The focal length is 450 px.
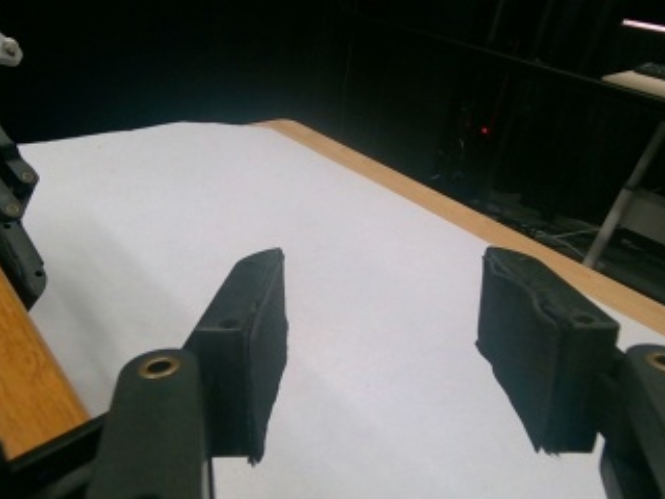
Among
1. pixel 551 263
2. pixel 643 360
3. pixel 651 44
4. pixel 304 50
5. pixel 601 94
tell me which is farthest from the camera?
pixel 651 44

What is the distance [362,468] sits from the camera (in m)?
0.25

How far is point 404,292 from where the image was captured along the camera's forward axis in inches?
15.41

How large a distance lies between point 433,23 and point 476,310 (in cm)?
143.8

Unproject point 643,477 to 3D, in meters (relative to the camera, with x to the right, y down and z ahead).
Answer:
(0.042, 0.031, 0.059)

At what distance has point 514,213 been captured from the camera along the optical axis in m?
2.00

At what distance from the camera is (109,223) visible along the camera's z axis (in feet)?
1.35

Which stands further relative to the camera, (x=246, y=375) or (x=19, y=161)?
(x=19, y=161)

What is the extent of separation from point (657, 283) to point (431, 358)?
71.29 inches

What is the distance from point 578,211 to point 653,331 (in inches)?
66.16

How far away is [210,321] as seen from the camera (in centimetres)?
7.1

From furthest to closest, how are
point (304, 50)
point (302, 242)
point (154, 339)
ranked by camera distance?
point (304, 50)
point (302, 242)
point (154, 339)

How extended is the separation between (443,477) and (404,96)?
4.703ft

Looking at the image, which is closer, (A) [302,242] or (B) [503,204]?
(A) [302,242]

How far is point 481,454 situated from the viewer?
27.1cm

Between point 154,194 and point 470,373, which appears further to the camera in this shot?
point 154,194

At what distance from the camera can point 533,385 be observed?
3.04 inches

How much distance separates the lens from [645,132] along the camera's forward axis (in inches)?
64.31

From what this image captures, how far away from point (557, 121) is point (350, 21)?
0.98 meters

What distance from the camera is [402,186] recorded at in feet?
1.96

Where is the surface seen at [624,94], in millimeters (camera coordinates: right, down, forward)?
(637, -338, 961)

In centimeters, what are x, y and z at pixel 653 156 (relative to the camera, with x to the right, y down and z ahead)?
(98.0, -28.2, 134.3)

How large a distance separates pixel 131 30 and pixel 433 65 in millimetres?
931
